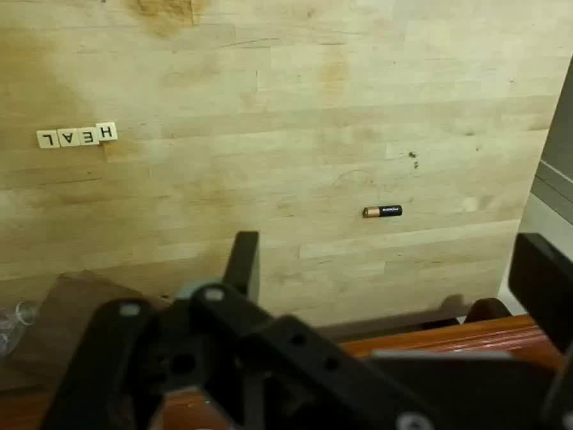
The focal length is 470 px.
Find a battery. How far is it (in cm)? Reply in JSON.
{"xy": [382, 211], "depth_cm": 61.7}
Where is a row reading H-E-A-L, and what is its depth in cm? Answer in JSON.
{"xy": [77, 136], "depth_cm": 48.2}
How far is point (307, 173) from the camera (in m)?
0.566
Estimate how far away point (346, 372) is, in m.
0.082
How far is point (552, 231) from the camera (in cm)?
111.6
